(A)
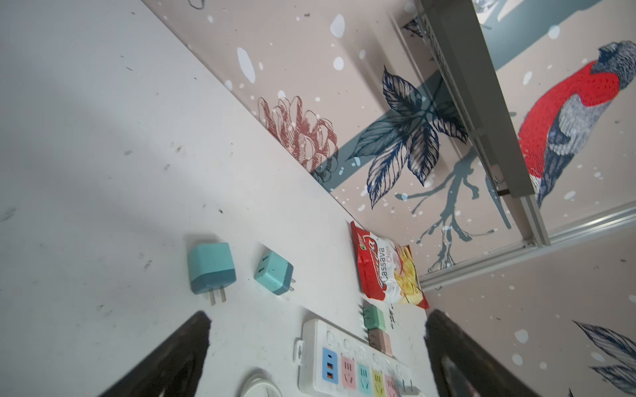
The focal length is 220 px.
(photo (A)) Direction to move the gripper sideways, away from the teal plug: right.
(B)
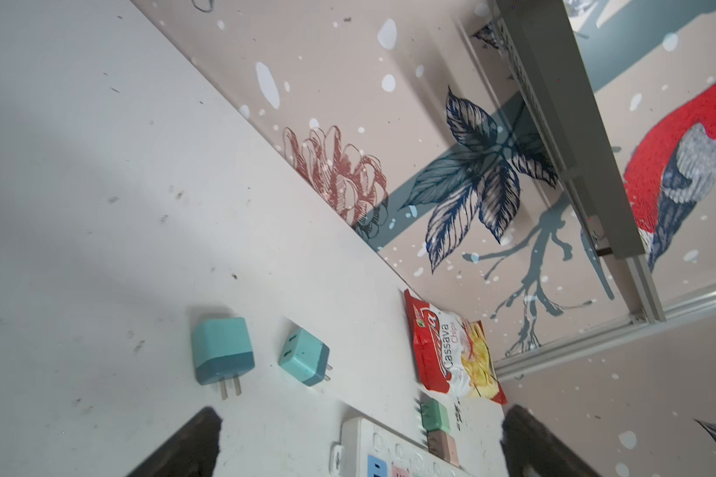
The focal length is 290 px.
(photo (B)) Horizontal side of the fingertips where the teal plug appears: left
